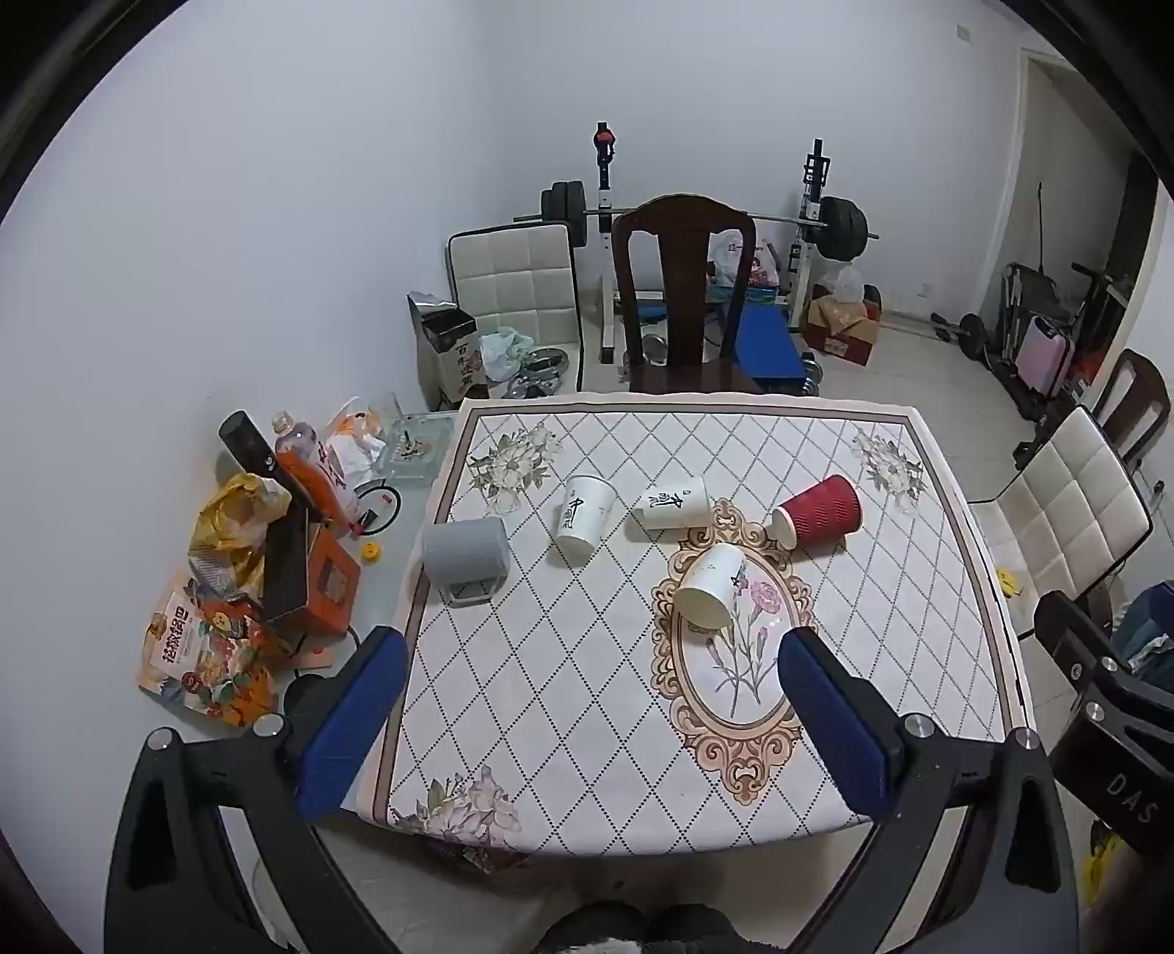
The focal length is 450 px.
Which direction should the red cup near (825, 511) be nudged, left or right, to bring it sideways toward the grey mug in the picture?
Left

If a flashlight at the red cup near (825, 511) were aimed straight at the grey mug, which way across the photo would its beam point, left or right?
Left

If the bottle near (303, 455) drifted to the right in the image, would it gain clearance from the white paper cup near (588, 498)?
No

